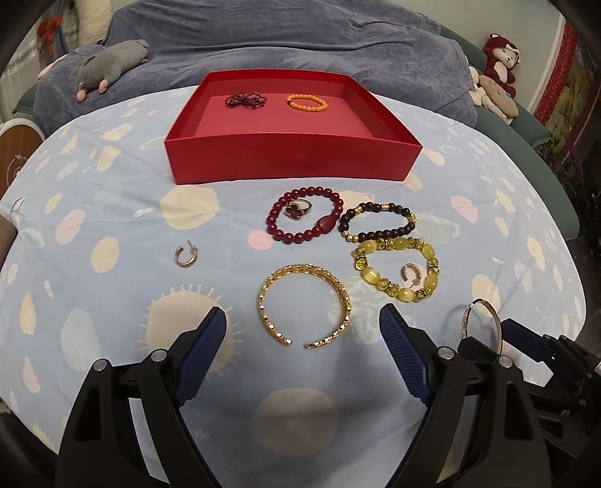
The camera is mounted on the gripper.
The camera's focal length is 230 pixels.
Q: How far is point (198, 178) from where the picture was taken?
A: 18.7 cm
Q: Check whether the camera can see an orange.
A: no
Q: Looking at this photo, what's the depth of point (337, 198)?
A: 19.9 cm
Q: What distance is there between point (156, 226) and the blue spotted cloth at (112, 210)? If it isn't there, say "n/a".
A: 6.3 cm
